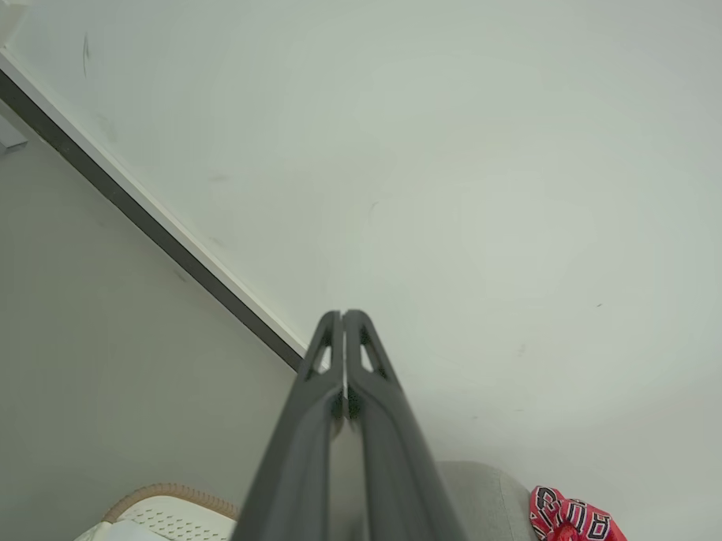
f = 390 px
pixel x=582, y=135 camera distance: 23 in
pixel x=338, y=188–pixel x=70, y=531 distance: 23 in
pixel x=338, y=188 z-depth: 26 in
camera depth of pixel x=69, y=85: 23 in
pixel x=648, y=531–pixel x=69, y=85 distance: 69 in
pixel x=334, y=195 → pixel x=1, y=423 length: 21 in
estimated depth of pixel x=648, y=531: 42 in
closer to viewer pixel x=334, y=195 vs pixel x=70, y=531: pixel x=70, y=531
